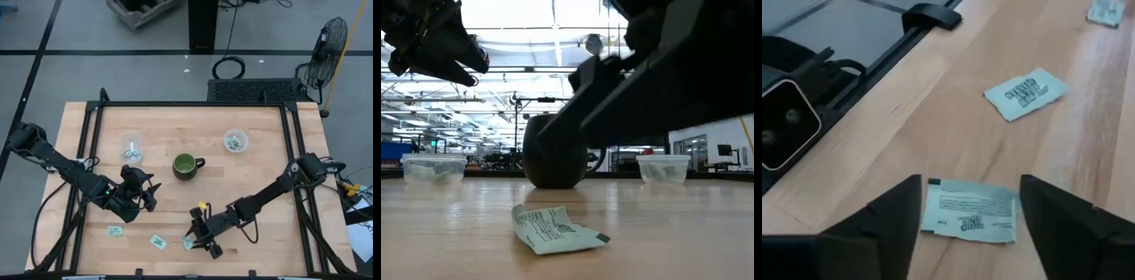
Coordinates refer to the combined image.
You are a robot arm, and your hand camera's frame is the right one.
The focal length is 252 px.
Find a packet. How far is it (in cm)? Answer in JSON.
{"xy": [970, 210], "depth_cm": 14.2}
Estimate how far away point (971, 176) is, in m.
0.155
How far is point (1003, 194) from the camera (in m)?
0.147
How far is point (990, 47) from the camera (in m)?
0.234
